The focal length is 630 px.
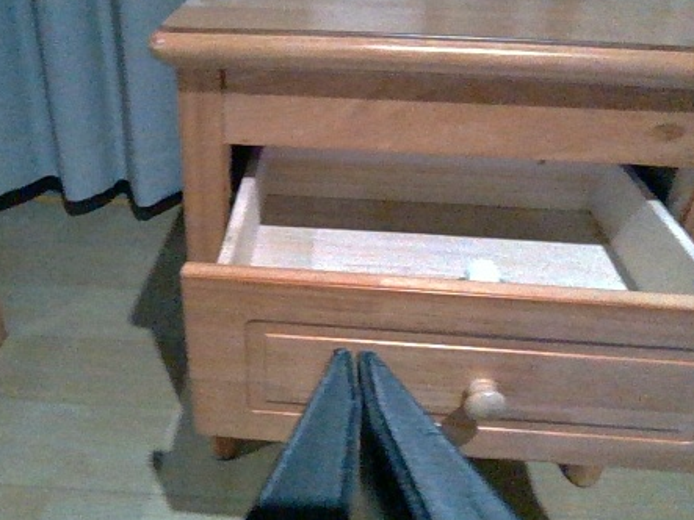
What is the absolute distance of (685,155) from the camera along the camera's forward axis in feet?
1.649

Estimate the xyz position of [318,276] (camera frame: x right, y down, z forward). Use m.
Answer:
(-0.017, 0.009, 0.364)

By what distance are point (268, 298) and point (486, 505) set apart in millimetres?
302

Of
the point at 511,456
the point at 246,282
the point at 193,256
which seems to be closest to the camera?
the point at 246,282

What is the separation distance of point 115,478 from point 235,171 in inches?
15.25

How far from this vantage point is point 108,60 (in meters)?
1.034

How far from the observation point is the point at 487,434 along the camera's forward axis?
43.1 cm

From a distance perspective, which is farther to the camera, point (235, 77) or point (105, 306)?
point (105, 306)

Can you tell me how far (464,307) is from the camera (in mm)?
368

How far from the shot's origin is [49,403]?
2.510ft

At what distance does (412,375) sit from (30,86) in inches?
37.78

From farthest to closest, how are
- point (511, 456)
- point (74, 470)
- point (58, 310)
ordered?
point (58, 310)
point (74, 470)
point (511, 456)

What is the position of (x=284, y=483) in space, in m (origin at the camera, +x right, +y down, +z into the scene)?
(-0.007, 0.025, 0.070)

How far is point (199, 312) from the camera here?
0.371 meters

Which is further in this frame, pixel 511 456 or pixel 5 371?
pixel 5 371

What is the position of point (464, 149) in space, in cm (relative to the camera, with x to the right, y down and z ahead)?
(9.1, -8.7, 49.7)

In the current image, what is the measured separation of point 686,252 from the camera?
488 mm

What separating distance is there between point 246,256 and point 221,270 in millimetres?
152

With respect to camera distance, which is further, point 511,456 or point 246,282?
point 511,456

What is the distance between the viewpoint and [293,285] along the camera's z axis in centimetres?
35.9

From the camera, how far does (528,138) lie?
492 mm

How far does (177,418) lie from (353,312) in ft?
1.563

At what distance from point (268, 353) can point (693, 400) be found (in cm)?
26.7
